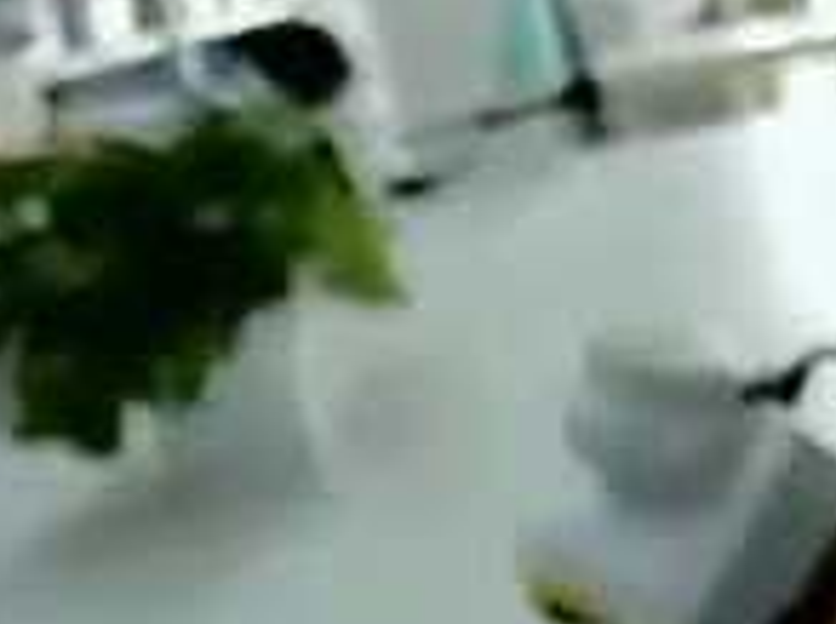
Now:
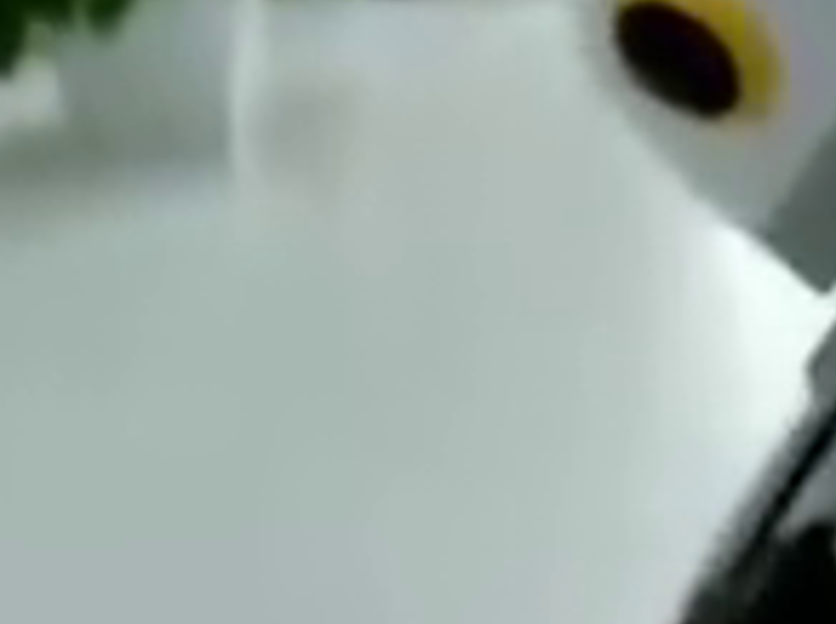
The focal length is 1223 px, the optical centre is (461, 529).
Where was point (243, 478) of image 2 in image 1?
out of view
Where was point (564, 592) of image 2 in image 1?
out of view
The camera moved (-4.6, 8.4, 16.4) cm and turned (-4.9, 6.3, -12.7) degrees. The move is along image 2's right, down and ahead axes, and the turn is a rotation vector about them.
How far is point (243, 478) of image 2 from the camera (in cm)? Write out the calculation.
Match in image 1: out of view, so can't triangulate
Estimated depth ≈ 32.8 cm
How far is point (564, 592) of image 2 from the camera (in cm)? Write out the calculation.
Match in image 1: out of view, so can't triangulate
Estimated depth ≈ 27.4 cm
